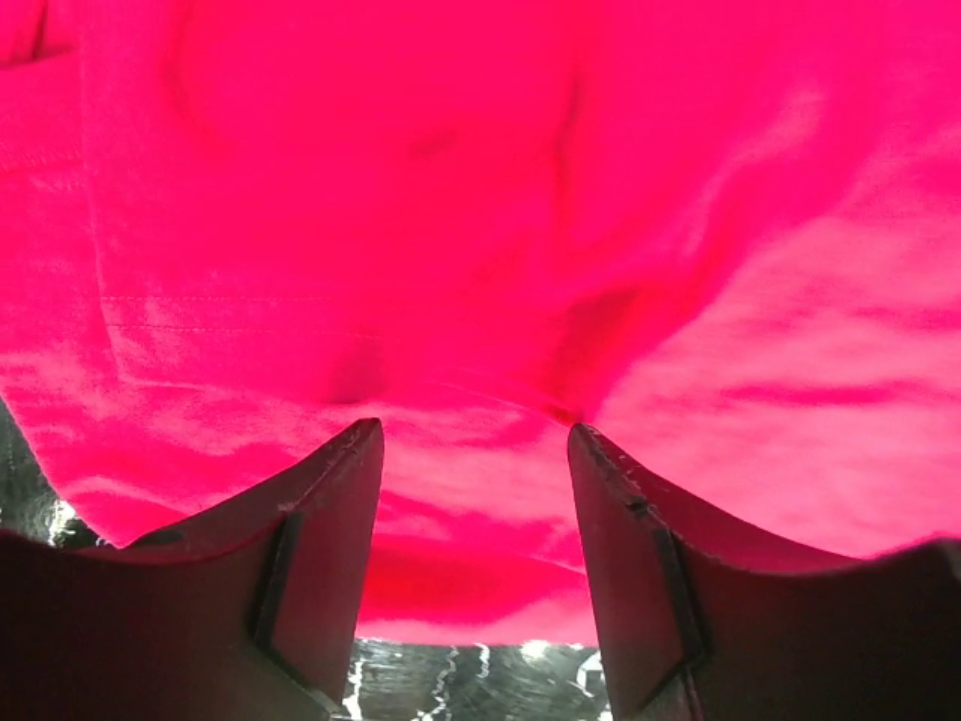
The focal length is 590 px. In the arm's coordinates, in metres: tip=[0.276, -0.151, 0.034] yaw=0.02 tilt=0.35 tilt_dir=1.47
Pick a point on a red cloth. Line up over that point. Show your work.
Red cloth: pixel (482, 226)
Going straight down, the gripper lands at: (472, 393)
Gap right in the image ≈ 0.002 m
Gap up in the image ≈ 0.048 m
Image right, in the arm's axes = (cos(yaw), sin(yaw)) = (cos(0.02), sin(0.02)) = (1.000, 0.020)
Image up, in the arm's axes = (-sin(yaw), cos(yaw)) = (-0.020, 1.000)
Move = gap right × image right + gap up × image up = 0.002 × (1.000, 0.020) + 0.048 × (-0.020, 1.000) = (0.001, 0.048) m
Goal = tip + move = (0.276, -0.151) + (0.001, 0.048) = (0.277, -0.103) m
Length of the move = √(0.001² + 0.048²) = 0.048 m
Lined up before the move (within 0.02 m)? 0.048 ≥ 0.02, so no
